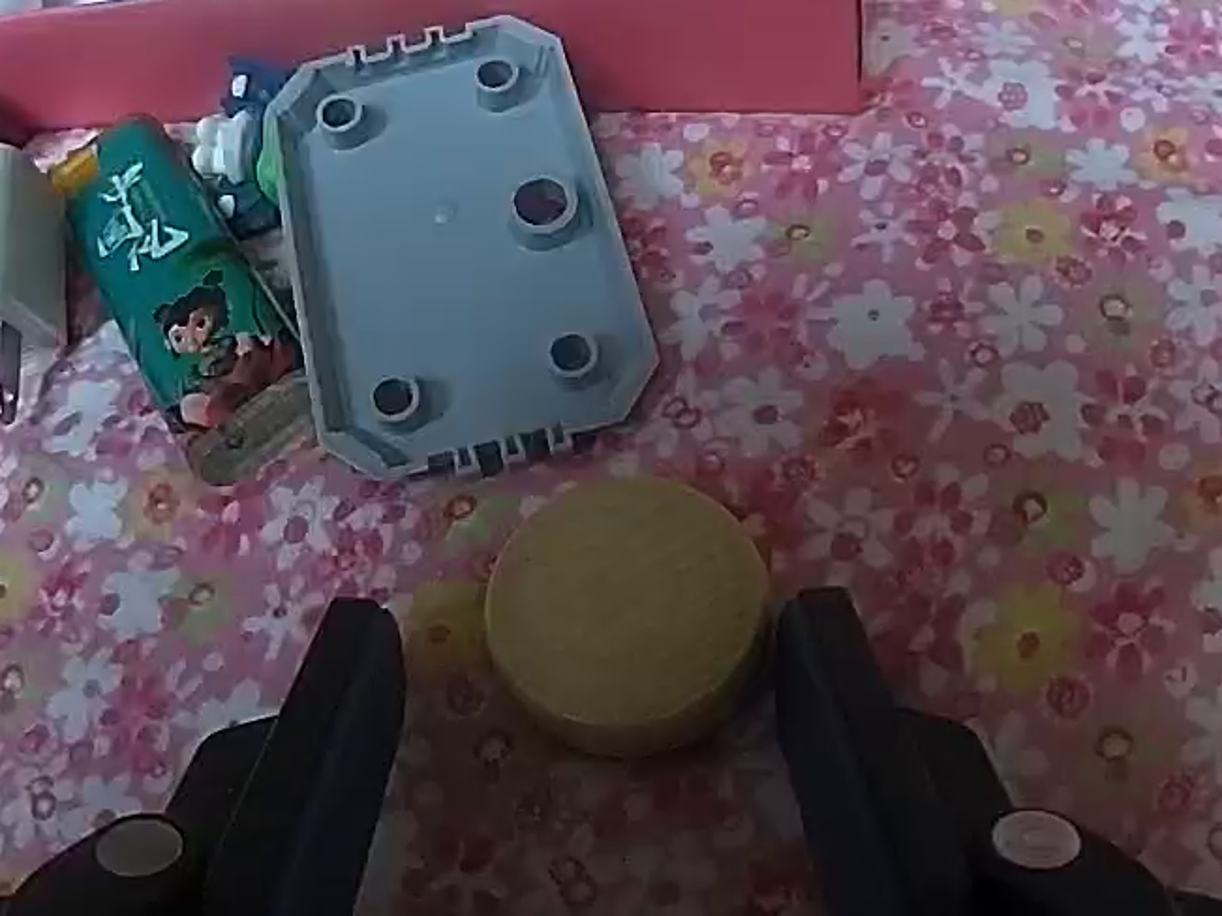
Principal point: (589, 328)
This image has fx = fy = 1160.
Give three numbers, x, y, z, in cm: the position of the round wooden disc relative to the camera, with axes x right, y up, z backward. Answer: (0.3, -2.9, -11.9)
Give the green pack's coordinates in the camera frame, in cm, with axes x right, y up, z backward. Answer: (-5.9, 0.4, -16.3)
